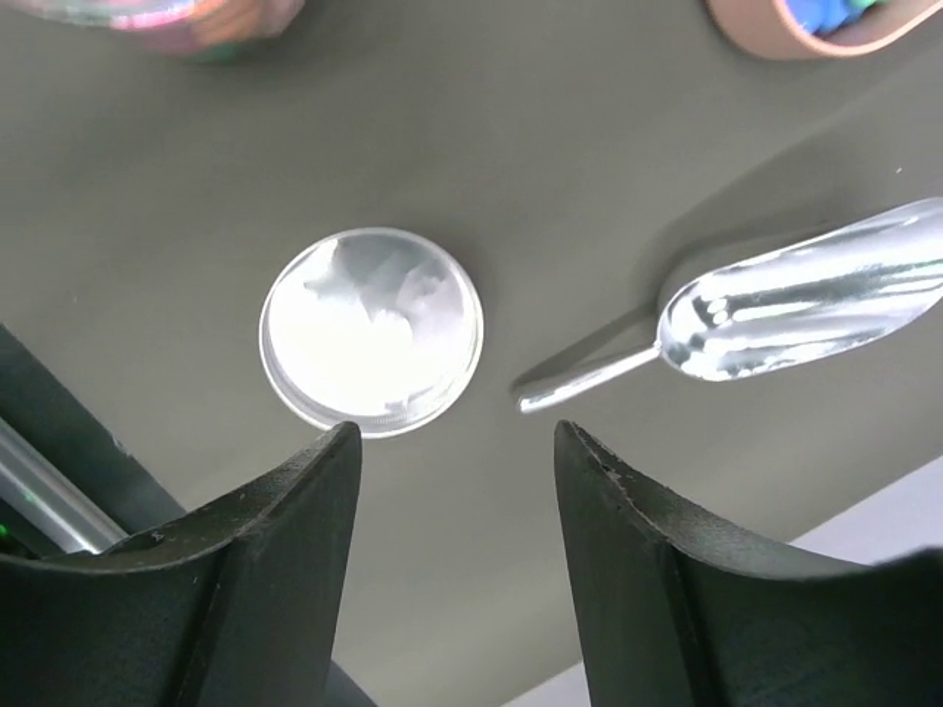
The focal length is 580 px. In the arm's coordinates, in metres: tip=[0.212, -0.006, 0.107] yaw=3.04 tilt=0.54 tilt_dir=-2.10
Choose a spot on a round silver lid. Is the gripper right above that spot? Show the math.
Round silver lid: pixel (372, 324)
Spot straight below the gripper: (402, 319)
Offset right in the image ≈ -0.012 m
Offset up in the image ≈ -0.001 m
Image right, in the arm's axes = (cos(yaw), sin(yaw)) = (cos(3.04), sin(3.04)) = (-0.995, 0.101)
Image up, in the arm's axes = (-sin(yaw), cos(yaw)) = (-0.101, -0.995)
Move = offset right × image right + offset up × image up = -0.012 × (-0.995, 0.101) + (-0.001) × (-0.101, -0.995) = (0.012, 0.000) m
Goal = tip + move = (0.212, -0.006) + (0.012, 0.000) = (0.224, -0.006) m
Length of the move = √(0.012² + 0.000²) = 0.012 m
Lined up (within 0.02 m)? 0.012 < 0.02, so yes
